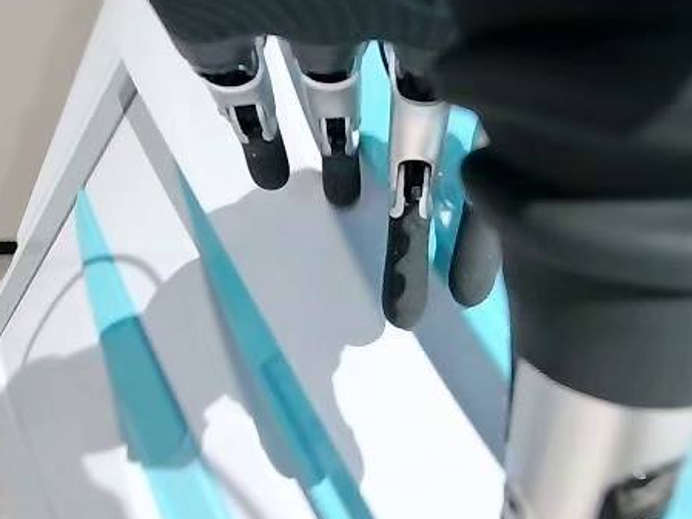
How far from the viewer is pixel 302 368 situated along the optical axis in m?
0.179

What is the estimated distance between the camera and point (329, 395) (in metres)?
0.172

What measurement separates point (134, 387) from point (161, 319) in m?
0.051

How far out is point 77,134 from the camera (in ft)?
1.097

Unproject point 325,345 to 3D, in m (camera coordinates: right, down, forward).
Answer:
(-0.007, 0.032, 0.175)

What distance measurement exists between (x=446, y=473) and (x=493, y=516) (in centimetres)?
2.0

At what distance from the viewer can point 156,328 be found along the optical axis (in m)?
0.269

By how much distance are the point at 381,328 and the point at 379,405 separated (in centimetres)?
2.7

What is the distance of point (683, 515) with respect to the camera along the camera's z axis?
0.116 meters

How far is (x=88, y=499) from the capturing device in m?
0.319

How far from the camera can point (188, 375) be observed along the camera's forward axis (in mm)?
249

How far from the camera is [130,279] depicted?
0.288 m

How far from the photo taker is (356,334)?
169 mm

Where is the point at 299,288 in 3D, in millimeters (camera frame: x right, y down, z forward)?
(-18, 12, 185)

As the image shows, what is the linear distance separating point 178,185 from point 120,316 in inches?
3.74

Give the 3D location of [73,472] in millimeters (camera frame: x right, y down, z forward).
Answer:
(-193, 152, 335)
